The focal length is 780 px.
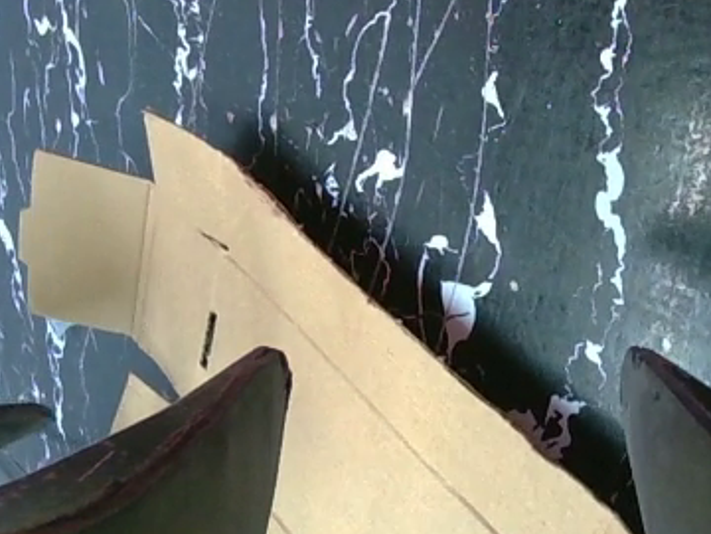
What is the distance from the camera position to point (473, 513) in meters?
0.234

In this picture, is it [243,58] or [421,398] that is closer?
[421,398]

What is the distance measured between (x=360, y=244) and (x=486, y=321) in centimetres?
5.4

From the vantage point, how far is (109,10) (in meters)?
0.345

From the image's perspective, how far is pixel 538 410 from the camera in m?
0.207

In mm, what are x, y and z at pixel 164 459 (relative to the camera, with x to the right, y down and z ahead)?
(-22, 23, 94)

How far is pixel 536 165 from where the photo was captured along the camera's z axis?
192 mm

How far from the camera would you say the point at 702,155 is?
0.158 m

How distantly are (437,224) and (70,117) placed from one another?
0.799 ft

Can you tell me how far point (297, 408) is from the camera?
0.957 ft

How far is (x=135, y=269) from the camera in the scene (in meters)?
0.358

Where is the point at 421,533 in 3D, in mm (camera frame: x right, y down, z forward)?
(22, 88, 254)

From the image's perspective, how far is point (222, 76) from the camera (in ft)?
0.952

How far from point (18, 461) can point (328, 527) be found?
358mm

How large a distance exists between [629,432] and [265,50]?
0.605 feet

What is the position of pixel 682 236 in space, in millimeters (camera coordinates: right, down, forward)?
(73, -7, 165)

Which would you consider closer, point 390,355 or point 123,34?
point 390,355

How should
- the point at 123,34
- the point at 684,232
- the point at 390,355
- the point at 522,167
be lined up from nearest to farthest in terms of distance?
the point at 684,232 → the point at 522,167 → the point at 390,355 → the point at 123,34

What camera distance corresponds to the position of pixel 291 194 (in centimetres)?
27.2

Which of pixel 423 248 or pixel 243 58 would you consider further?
pixel 243 58

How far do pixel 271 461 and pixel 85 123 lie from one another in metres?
0.290

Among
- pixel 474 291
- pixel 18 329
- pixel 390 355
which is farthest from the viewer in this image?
pixel 18 329

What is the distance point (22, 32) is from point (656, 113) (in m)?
0.356
